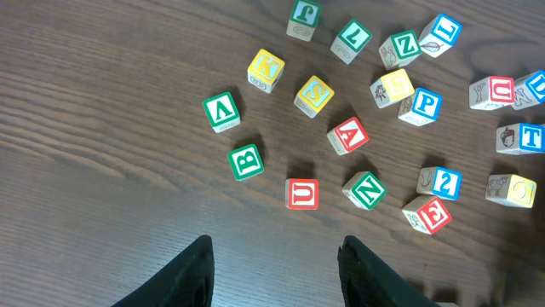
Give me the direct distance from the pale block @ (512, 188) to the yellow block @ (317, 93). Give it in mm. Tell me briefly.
The straight-line distance between the pale block @ (512, 188) and the yellow block @ (317, 93) is 237 mm.
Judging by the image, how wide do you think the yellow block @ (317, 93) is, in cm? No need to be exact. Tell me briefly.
The width across the yellow block @ (317, 93) works out to 3 cm.
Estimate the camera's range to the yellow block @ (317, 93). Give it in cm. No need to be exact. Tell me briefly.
From the lens, the yellow block @ (317, 93) is about 29 cm away.
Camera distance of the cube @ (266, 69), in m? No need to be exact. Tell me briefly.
The depth of the cube @ (266, 69) is 0.29 m.
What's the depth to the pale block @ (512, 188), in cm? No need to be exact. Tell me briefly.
In this image, the depth of the pale block @ (512, 188) is roughly 30 cm.
